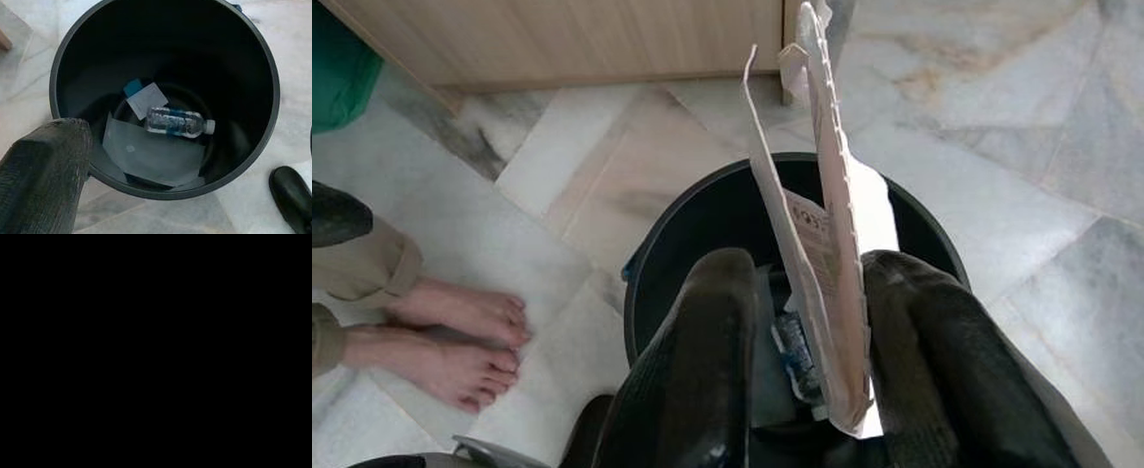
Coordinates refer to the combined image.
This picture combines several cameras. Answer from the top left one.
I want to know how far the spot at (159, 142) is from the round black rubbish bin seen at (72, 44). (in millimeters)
280 millimeters

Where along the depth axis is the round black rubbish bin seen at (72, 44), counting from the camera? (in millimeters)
461 millimeters

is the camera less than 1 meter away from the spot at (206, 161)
yes

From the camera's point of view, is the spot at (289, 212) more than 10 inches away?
yes

